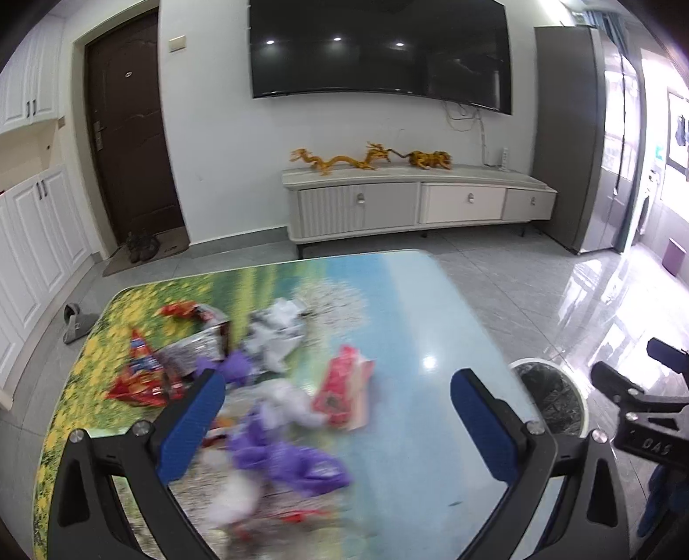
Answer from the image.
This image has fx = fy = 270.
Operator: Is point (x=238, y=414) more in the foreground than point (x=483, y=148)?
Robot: yes
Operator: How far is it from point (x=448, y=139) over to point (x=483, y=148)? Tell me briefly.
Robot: 1.0 feet
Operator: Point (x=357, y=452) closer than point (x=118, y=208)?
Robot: yes
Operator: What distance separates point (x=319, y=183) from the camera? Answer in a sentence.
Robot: I'd estimate 3.6 feet.
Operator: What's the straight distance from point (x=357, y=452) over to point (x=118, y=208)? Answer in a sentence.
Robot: I'd say 8.1 feet.
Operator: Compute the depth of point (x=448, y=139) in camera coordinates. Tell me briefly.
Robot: Roughly 4.6 feet.
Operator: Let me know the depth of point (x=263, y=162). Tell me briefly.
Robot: Maybe 4.1 feet.
